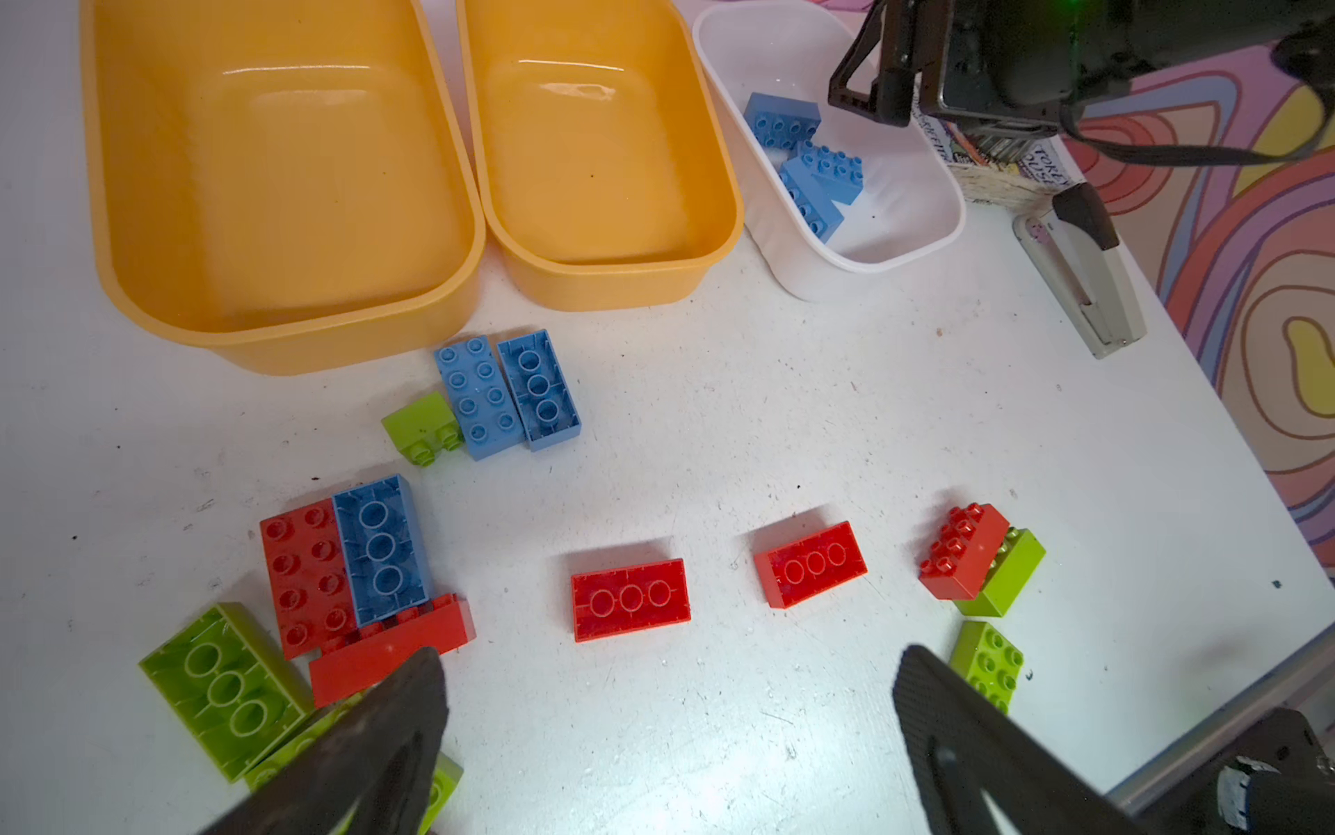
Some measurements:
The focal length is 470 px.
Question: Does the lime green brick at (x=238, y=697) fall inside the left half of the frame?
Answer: Yes

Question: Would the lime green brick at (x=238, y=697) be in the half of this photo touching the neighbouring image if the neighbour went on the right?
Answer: No

